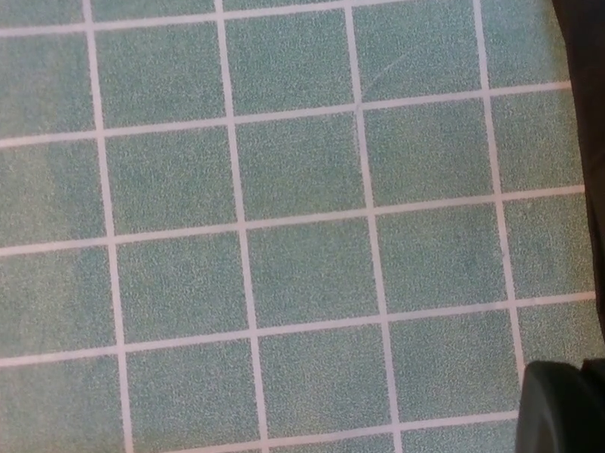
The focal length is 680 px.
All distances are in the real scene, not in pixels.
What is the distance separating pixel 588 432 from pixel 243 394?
0.168m

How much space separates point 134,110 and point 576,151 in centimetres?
16.5

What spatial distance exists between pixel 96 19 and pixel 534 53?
16.4 centimetres

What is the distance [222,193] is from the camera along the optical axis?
252mm

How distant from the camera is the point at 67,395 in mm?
245

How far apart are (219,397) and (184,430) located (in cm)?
1.7

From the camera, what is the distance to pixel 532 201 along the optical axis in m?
0.253

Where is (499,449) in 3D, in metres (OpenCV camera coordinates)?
(0.072, 0.081, 0.245)

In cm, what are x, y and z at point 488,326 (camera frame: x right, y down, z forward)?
(6.8, 3.7, 24.8)

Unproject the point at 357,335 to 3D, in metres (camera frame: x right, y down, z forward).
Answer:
(0.020, 0.040, 0.248)

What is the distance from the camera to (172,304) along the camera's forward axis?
0.248 meters

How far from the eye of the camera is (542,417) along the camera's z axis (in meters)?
0.102

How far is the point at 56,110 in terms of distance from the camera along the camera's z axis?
9.99 inches

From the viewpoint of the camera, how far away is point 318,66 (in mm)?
255

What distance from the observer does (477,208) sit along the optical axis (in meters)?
0.252

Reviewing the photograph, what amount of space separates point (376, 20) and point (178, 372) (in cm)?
14.9

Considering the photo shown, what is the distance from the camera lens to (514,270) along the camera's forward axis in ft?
0.823

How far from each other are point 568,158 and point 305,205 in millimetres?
100
